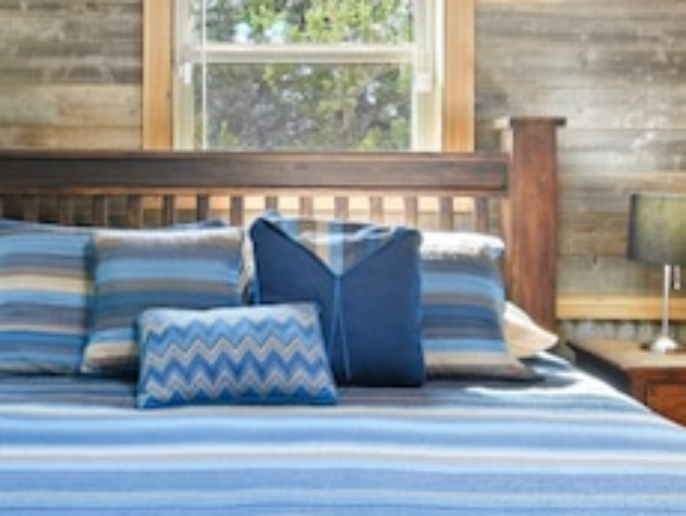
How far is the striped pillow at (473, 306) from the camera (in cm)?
274.2
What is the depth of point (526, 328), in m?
2.896
